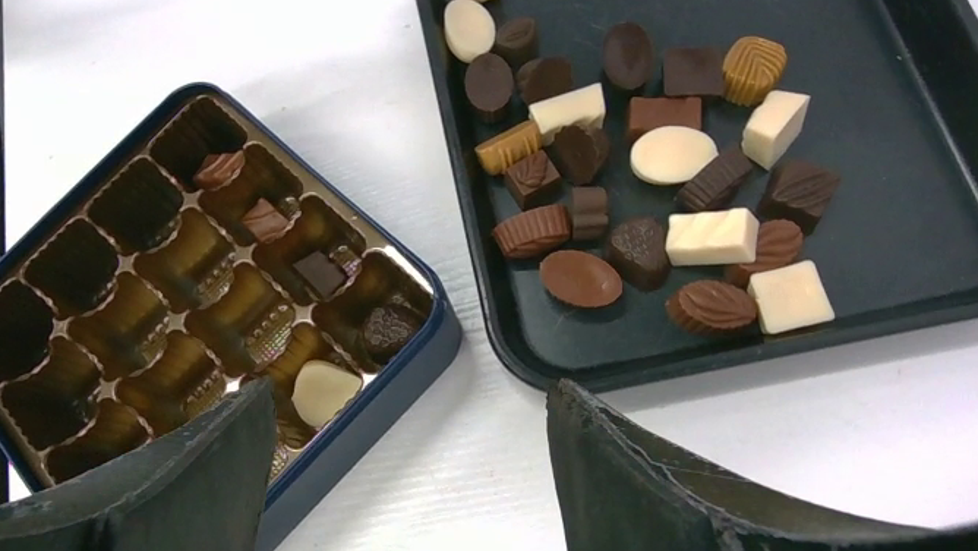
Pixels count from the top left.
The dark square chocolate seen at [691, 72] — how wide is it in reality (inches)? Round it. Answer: 1 in
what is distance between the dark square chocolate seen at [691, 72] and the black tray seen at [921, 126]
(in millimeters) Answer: 108 mm
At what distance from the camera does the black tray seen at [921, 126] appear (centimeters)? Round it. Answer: 29 cm
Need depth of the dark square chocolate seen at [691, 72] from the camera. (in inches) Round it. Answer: 12 in
